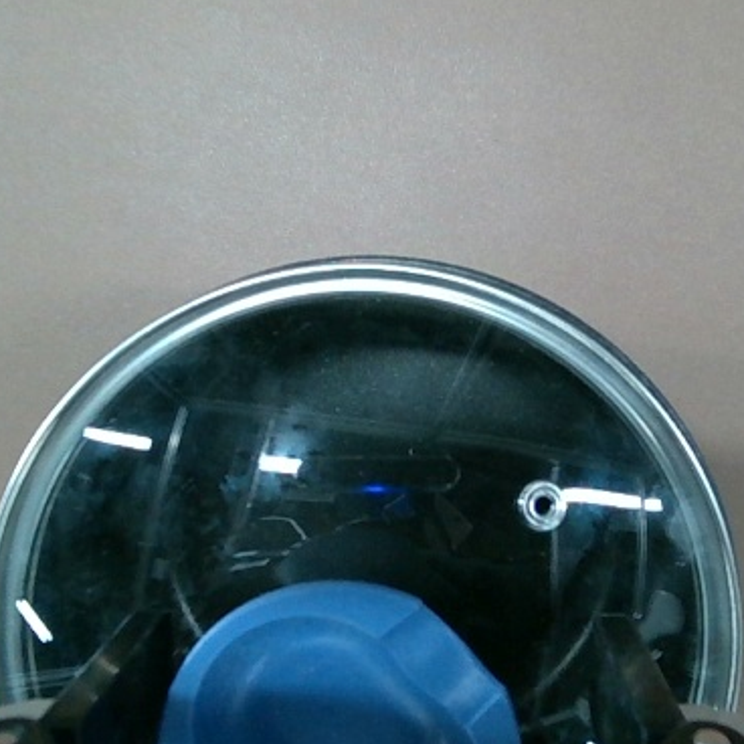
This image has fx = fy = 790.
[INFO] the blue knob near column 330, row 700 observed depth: 5 inches
